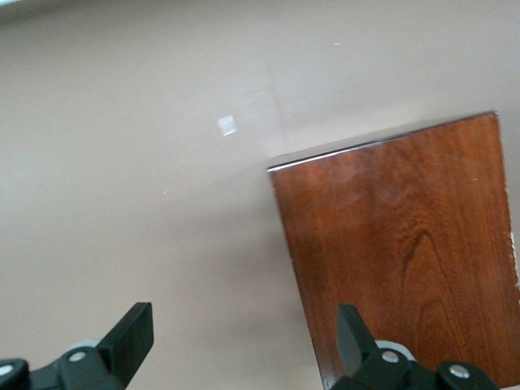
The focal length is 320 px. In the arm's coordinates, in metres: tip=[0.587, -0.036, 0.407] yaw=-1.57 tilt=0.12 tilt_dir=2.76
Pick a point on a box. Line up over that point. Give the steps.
Box: at (405, 244)
Spot straight below the gripper: (267, 187)
Offset right in the picture ≈ 0.166 m
Offset up in the picture ≈ -0.033 m
Picture right, in the arm's axes = (cos(yaw), sin(yaw)) = (cos(-1.57), sin(-1.57)) = (0.001, -1.000)
Picture up, in the arm's axes = (-sin(yaw), cos(yaw)) = (1.000, 0.001)
Move = offset right · picture right + offset up · picture up = 0.166 · (0.001, -1.000) + (-0.033) · (1.000, 0.001) = (-0.033, -0.166) m
Target = tip + move = (0.587, -0.036) + (-0.033, -0.166) = (0.554, -0.202) m
Length of the move = √((-0.033)² + (-0.166)²) = 0.169 m
Lined up before moving (within 0.02 m)? 0.169 ≥ 0.02, so no
